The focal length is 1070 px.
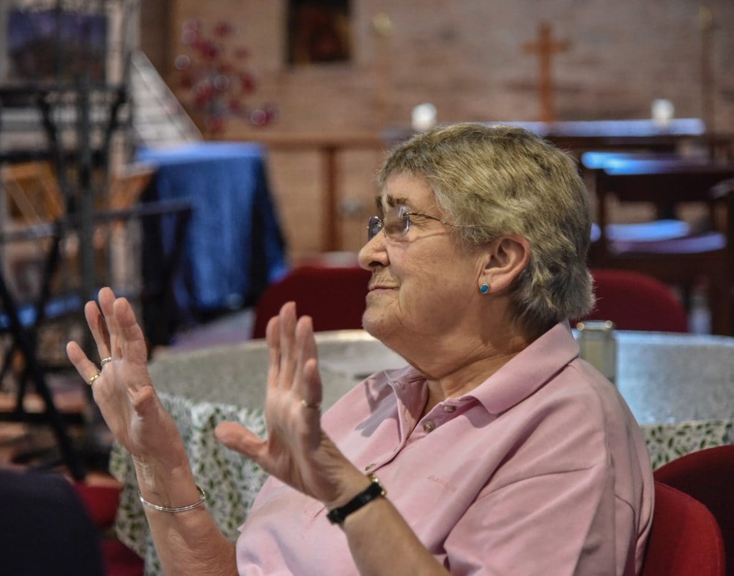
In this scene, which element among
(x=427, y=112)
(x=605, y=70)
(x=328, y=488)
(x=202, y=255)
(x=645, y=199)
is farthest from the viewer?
(x=605, y=70)

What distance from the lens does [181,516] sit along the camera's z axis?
1.37m

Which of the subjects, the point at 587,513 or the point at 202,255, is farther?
the point at 202,255

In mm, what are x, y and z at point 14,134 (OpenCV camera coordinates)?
(-2106, -917, 6375)

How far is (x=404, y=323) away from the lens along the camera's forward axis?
136 cm

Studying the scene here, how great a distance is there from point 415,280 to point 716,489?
47 cm

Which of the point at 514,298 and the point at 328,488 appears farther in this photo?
the point at 514,298

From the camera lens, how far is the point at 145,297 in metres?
4.59

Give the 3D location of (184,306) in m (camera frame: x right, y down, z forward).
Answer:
(-1.04, 0.11, 6.04)

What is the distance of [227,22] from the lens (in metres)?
10.5

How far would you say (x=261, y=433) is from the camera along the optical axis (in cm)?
181

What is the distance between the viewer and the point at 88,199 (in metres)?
3.62

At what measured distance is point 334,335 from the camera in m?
2.52

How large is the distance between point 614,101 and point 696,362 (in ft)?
27.1

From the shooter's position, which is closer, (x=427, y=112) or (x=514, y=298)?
(x=514, y=298)

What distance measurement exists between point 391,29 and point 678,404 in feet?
28.9

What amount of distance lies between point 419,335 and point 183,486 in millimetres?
357

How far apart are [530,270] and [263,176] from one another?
5.98 m

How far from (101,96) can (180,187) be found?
130 centimetres

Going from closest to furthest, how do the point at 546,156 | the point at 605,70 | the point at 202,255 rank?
1. the point at 546,156
2. the point at 202,255
3. the point at 605,70

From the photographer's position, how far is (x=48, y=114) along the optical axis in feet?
12.1

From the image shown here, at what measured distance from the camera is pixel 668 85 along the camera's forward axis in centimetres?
986

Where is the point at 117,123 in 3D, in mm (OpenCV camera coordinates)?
(-899, -591, 3834)
